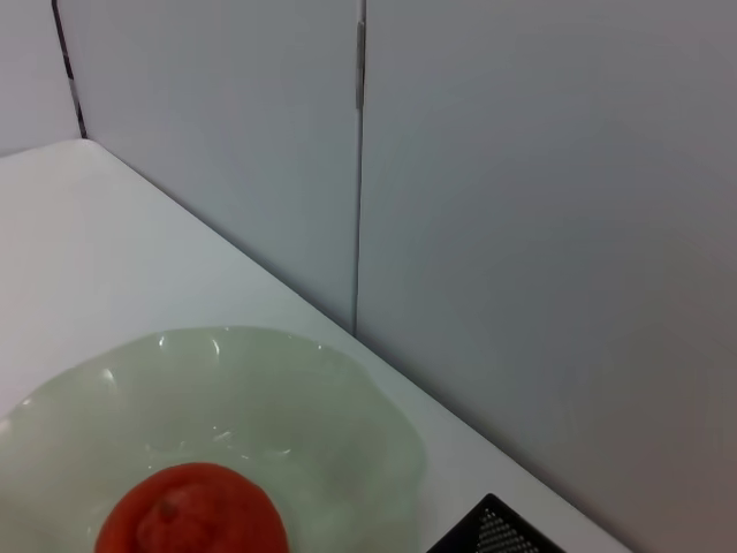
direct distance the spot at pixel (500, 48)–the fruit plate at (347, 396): 19.5 cm.
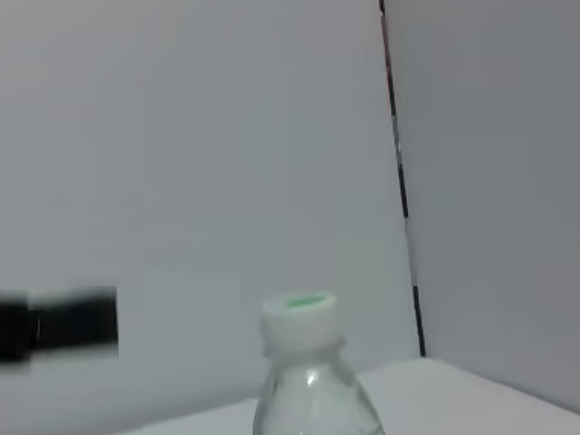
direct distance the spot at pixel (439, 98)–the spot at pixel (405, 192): 10.8 cm.
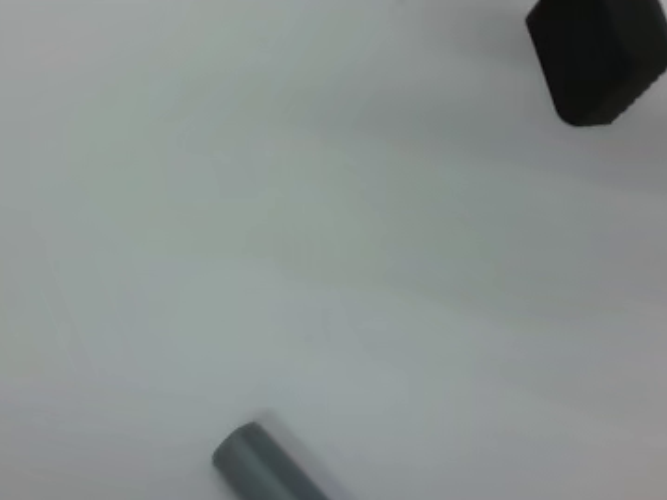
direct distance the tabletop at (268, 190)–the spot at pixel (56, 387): 6.5 cm.
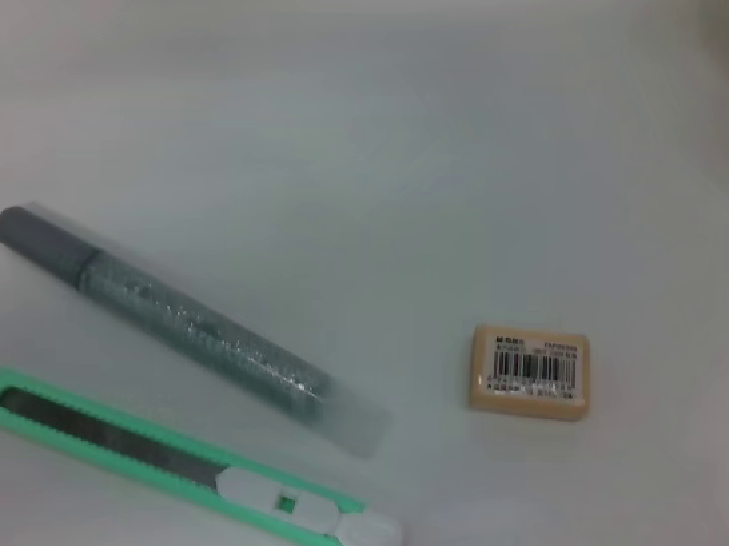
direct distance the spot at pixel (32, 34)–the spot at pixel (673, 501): 25.1 cm.
